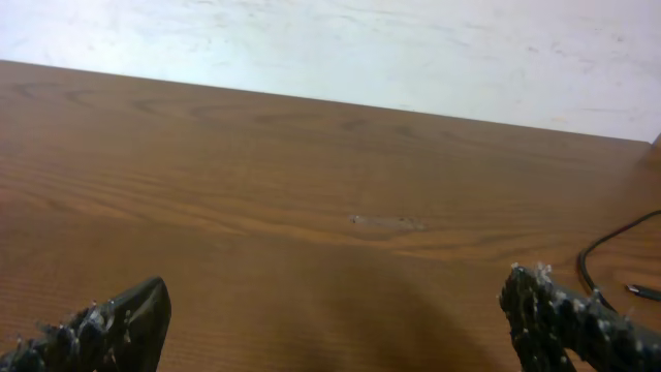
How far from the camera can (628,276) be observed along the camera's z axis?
333 mm

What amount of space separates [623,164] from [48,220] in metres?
0.767

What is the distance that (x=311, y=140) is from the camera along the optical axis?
0.486 metres

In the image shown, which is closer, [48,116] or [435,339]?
[435,339]

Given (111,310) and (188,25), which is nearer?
(111,310)

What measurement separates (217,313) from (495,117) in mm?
557

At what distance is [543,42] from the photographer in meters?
0.522

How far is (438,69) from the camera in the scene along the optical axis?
55.8 cm

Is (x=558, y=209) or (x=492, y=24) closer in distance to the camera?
(x=558, y=209)

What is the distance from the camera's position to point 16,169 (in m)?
0.369

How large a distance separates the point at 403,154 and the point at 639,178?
0.362m

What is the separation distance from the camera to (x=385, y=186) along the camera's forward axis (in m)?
0.415

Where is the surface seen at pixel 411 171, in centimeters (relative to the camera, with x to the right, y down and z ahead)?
(11.3, -1.8, 44.9)

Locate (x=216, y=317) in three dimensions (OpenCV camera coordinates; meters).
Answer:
(-0.085, 0.103, 0.257)

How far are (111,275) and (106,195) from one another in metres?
0.112

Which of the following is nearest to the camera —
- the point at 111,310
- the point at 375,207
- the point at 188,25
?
the point at 111,310

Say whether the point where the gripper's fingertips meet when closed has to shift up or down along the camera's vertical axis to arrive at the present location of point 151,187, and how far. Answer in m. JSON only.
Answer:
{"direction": "up", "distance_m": 0.031}

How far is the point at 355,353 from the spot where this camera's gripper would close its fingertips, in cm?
17.7

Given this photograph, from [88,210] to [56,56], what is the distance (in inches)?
17.70

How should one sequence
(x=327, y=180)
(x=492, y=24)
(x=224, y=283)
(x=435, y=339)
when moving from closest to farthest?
(x=435, y=339) → (x=224, y=283) → (x=327, y=180) → (x=492, y=24)

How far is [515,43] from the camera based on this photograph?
52.6 centimetres

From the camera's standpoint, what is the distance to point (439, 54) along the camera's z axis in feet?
1.782

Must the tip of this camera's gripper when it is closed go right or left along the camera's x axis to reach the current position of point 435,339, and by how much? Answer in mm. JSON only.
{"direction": "right", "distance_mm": 84}

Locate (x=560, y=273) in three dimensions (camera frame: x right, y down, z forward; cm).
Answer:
(23.0, 8.8, 32.8)

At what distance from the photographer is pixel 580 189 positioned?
0.454 metres

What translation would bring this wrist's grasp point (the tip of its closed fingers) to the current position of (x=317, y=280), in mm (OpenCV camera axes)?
(-8, 49, 198)

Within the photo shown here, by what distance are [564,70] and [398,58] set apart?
27.2 centimetres
